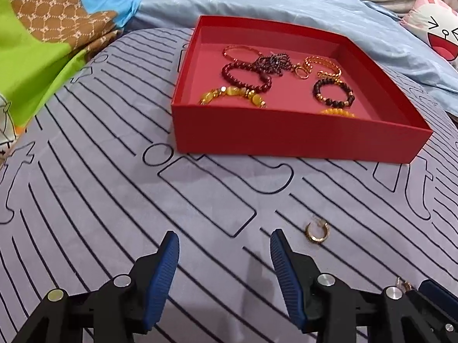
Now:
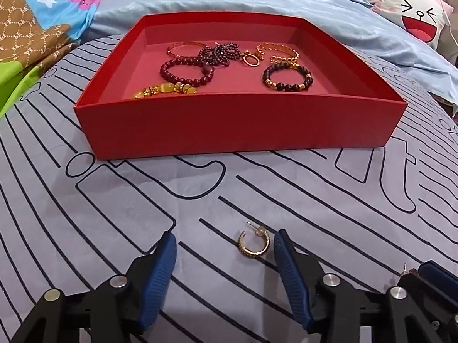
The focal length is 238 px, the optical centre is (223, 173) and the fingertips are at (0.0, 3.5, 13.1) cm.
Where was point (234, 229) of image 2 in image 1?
[302, 221]
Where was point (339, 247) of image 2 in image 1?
[376, 240]
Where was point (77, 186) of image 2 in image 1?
[160, 175]
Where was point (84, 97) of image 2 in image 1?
[178, 95]
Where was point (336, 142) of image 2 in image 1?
[374, 157]
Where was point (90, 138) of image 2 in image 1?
[178, 133]
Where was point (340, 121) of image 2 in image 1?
[379, 142]
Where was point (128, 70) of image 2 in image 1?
[192, 69]
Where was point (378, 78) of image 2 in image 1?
[411, 105]
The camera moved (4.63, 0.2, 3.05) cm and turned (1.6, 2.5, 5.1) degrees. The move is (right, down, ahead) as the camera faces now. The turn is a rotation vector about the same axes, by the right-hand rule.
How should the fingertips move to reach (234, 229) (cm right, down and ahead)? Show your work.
Same point in image 1: (302, 221)
Lens distortion: too large to triangulate
Depth by eye: about 13.2 cm
Right of the camera = (x - centre x) * depth / focal length = (234 - 223) * 13.2 / 238 = 0.6 cm
Down from the camera = (y - centre y) * depth / focal length = (229 - 173) * 13.2 / 238 = 3.1 cm
Offset = (right, down, depth) - fingertips = (0.6, 3.1, 13.2) - (0.0, 3.5, 13.1) = (0.6, -0.4, 0.1) cm
Between the fingers? yes
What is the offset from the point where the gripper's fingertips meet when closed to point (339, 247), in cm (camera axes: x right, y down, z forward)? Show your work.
Same point in image 1: (376, 240)
Lens distortion: too large to triangulate
Depth by eye: about 12.6 cm
Right of the camera: about 7.0 cm
Down from the camera: about 4.5 cm
Offset = (right, down, depth) - fingertips = (7.0, 4.5, 12.6) - (0.0, 3.5, 13.1) = (7.0, 1.0, -0.5) cm
Between the fingers? no
